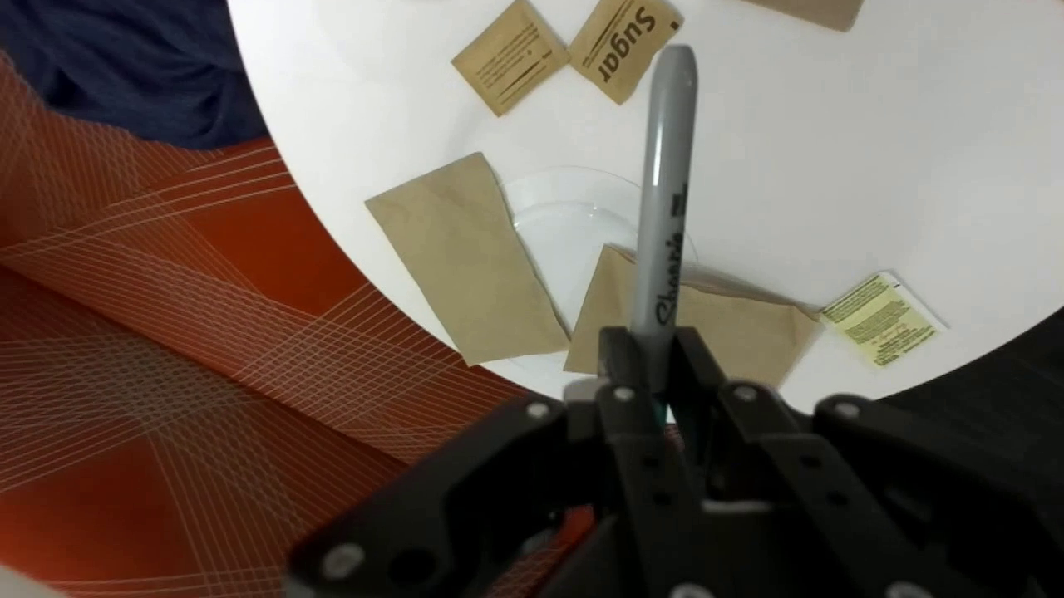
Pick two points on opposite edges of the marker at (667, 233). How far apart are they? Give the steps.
Real span ≈ 1.1 cm
Edge pixels: (638, 230), (683, 235)
Apparent span = √((683 - 638)² + (235 - 230)²) = 45 px
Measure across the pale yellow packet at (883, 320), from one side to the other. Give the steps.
Real span ≈ 5.2 cm
Edge pixels: (857, 348), (910, 293)
Apparent span = √((910 - 857)² + (348 - 293)²) = 76 px
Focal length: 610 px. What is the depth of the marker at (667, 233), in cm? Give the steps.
Distance = focal length × real span / apparent span = 610 × 1.1 / 45 = 14.9 cm
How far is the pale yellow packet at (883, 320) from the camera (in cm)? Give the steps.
Distance = focal length × real span / apparent span = 610 × 5.2 / 76 = 41.7 cm
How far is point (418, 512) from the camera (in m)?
0.093
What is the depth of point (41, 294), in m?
0.999
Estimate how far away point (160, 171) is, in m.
0.831
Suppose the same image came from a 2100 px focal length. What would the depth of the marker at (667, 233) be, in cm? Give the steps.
Distance = focal length × real span / apparent span = 2100 × 1.1 / 45 = 51.3 cm
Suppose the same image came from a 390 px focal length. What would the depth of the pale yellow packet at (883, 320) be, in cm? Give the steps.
Distance = focal length × real span / apparent span = 390 × 5.2 / 76 = 26.7 cm
